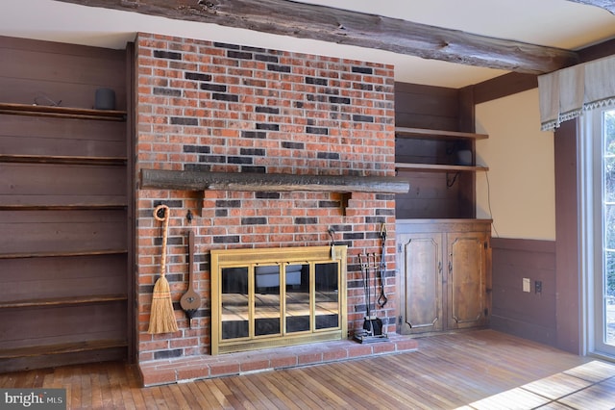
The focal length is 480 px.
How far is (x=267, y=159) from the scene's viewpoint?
375 centimetres

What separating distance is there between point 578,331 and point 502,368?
31.9 inches

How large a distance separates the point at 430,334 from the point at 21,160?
3.64 metres

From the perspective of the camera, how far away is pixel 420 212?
15.7 feet

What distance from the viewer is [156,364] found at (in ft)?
10.9

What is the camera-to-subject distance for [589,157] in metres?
3.76

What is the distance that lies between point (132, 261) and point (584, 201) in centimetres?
356

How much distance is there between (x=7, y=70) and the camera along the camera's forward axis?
3.50 m

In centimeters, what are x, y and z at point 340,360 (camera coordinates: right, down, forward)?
(25, 119, 365)

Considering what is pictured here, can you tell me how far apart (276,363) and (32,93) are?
8.85ft

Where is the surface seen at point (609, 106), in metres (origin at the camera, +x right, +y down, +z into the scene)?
(2.20, -0.72, 3.47)

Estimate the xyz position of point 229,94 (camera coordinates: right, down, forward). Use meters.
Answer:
(-0.60, -0.84, 3.64)

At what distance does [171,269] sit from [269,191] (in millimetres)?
911

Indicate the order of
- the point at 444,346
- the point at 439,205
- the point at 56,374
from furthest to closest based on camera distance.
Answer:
the point at 439,205 → the point at 444,346 → the point at 56,374

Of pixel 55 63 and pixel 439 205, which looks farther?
pixel 439 205

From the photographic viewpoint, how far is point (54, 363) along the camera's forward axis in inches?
138

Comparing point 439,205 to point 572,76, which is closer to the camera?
point 572,76

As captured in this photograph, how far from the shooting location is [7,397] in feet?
9.33

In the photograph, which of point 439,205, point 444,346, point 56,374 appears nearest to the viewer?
point 56,374

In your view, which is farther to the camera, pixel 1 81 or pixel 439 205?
pixel 439 205

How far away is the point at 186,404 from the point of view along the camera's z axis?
2.85 metres

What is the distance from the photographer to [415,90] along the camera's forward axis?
15.8 ft

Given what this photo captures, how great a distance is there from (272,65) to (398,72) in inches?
51.2
